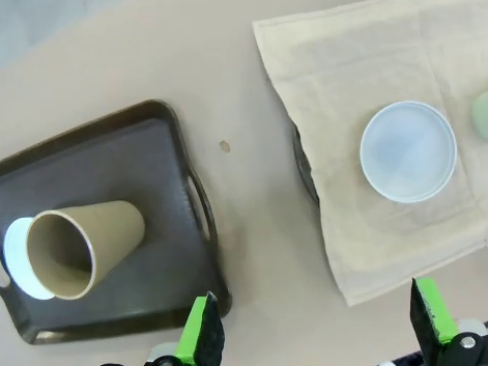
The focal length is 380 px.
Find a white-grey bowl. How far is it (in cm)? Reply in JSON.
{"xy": [408, 151], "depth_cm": 44.0}
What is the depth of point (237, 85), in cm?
45.6
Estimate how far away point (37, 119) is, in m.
0.424
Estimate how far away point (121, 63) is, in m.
0.437
